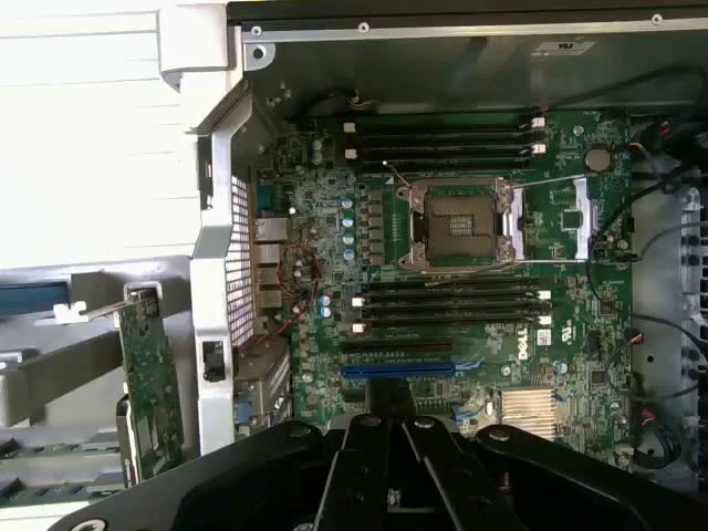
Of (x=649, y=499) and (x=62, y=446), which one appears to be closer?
(x=649, y=499)

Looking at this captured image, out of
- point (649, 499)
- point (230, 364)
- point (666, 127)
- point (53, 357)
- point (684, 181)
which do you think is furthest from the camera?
point (684, 181)

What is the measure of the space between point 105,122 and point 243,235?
183mm

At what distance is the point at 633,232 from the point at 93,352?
443mm

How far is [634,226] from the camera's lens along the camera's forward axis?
358 mm

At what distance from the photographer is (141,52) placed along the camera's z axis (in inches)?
14.41

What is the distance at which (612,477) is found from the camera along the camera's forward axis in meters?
0.087

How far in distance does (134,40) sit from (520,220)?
0.356m

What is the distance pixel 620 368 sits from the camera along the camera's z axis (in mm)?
366

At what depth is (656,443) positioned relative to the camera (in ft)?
1.217

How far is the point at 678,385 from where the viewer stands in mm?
381

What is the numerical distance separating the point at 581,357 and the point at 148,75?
438mm

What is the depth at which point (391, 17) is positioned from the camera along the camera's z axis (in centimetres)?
20.3

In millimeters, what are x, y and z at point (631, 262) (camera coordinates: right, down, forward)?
(232, -7, 361)

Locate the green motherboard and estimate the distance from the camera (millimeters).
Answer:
[321,211], 359 millimeters

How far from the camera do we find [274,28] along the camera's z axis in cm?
20.4

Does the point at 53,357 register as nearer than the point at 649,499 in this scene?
No

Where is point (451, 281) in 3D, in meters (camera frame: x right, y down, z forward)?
(0.081, 0.009, 0.360)
